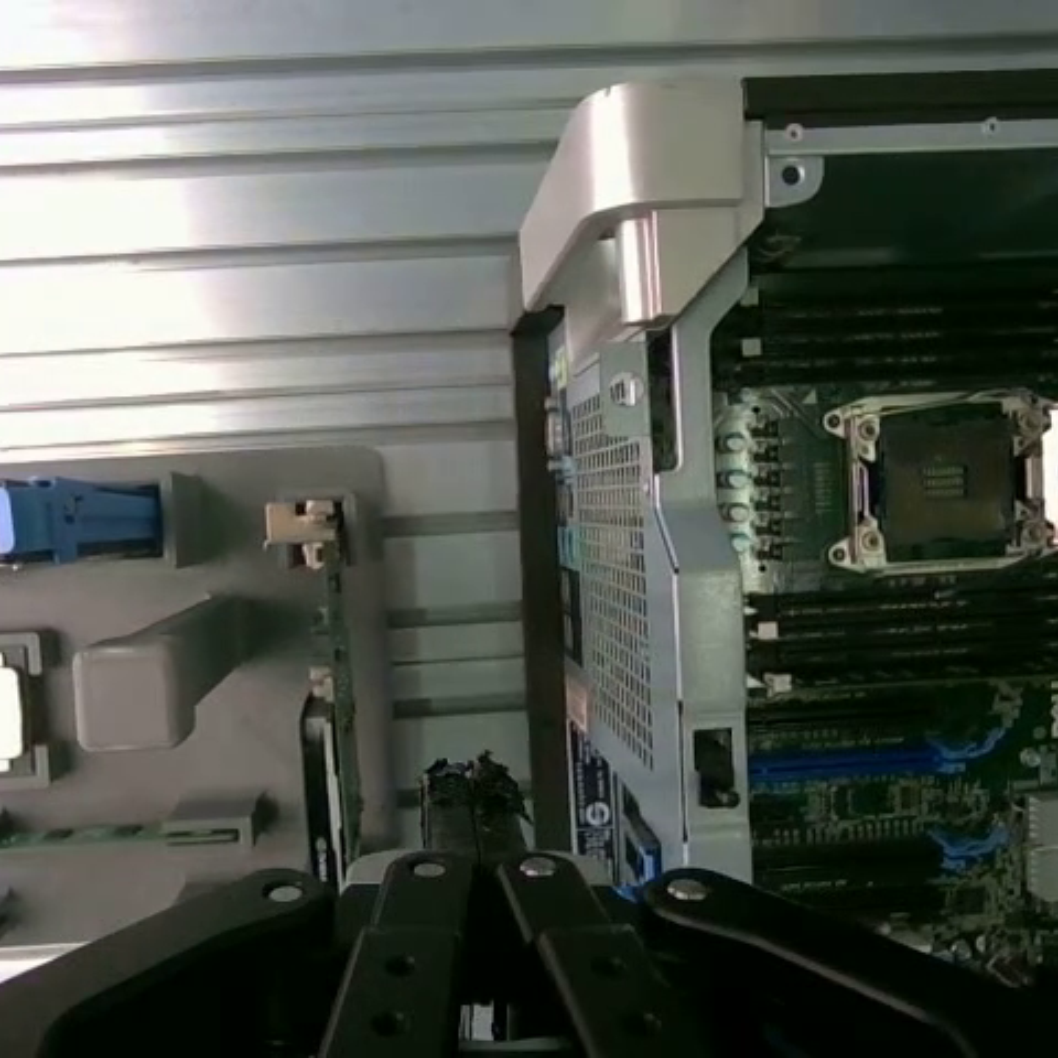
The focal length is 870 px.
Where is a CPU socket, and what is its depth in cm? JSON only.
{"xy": [944, 463], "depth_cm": 36.2}
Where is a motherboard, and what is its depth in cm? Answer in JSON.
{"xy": [929, 424], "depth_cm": 36.1}
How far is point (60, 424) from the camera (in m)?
0.37
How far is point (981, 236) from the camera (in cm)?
32.3
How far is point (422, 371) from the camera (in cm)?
37.5
